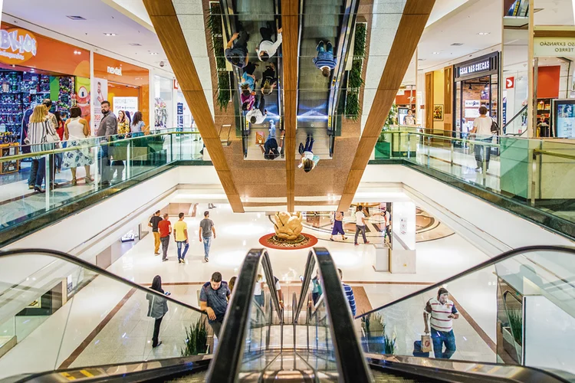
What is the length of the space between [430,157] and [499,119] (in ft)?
6.61

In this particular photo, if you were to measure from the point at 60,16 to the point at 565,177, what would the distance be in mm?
11418

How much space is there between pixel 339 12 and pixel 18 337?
16.0 ft

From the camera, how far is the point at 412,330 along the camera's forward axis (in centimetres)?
492

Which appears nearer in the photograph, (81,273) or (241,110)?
(81,273)

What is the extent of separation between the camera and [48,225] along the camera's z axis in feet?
18.7

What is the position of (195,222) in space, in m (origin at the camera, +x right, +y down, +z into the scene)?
(-4.11, 1.39, 19.67)

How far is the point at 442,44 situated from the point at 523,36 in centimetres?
888

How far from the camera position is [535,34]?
8094mm

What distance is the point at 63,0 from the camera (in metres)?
9.48

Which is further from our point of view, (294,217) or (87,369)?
(294,217)

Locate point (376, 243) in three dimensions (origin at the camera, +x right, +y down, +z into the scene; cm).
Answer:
(339, 196, 1661)

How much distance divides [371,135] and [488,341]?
175 inches

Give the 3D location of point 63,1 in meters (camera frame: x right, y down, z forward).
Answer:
(-4.89, -4.15, 9.55)

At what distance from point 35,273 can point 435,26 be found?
1285 centimetres

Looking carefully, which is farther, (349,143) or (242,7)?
(349,143)

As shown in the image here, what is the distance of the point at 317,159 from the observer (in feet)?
28.5

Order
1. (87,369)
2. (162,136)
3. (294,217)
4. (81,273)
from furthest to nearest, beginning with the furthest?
(294,217) → (162,136) → (81,273) → (87,369)

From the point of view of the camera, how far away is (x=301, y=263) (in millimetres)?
13750

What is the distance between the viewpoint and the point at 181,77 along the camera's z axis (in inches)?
235

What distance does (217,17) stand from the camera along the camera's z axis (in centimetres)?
548

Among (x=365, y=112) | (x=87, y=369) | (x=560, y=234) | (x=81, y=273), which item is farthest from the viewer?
(x=365, y=112)

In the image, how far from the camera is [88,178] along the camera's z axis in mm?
7172
